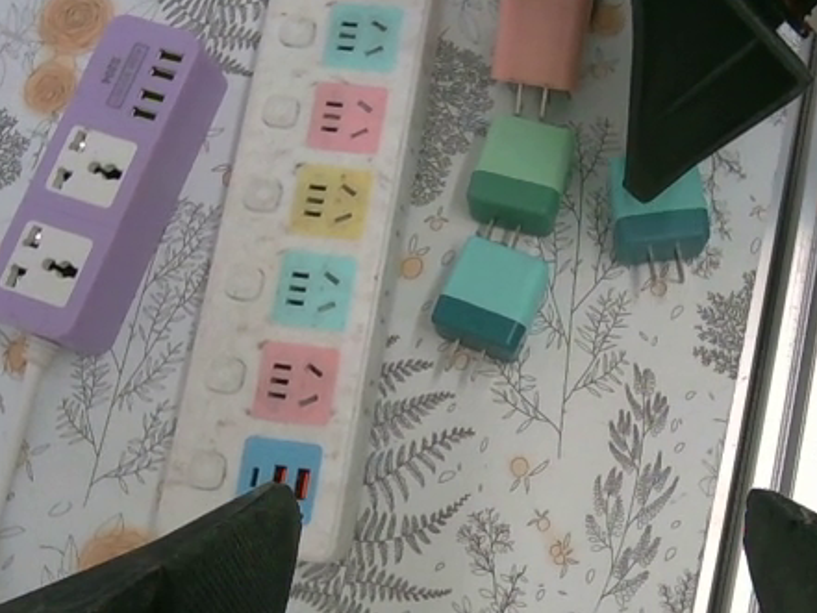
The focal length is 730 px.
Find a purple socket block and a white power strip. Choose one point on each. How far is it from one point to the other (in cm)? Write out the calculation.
Purple socket block: pixel (84, 215), depth: about 32.7 cm
White power strip: pixel (325, 243), depth: about 32.1 cm
Difference in the image plane: about 11.3 cm
Depth difference = 32.7 - 32.1 = 0.6 cm
Distance = sqrt(difference in the image plane^2 + depth difference^2) = sqrt(11.3^2 + 0.6^2) = 11.3 cm
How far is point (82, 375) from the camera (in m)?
0.346
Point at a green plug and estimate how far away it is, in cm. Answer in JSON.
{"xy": [519, 171], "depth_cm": 32.8}
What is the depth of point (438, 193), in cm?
35.7
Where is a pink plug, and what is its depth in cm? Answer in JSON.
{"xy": [547, 41], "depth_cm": 33.3}
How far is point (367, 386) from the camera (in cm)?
31.6
